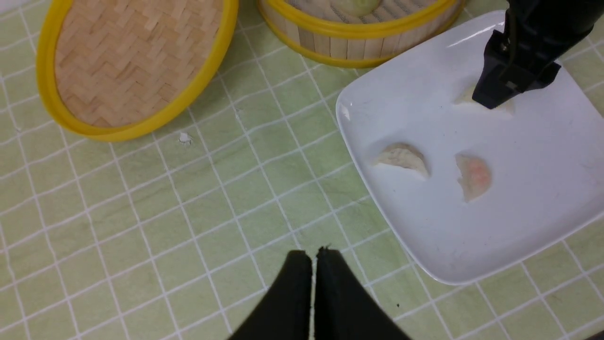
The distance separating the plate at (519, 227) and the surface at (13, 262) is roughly 0.522 m.
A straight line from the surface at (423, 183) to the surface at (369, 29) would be 0.162 m long.
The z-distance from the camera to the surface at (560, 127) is 0.439 m.
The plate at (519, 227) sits 0.419 m from the camera.
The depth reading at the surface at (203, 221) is 0.449 m.
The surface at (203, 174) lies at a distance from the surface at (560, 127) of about 0.376 m.
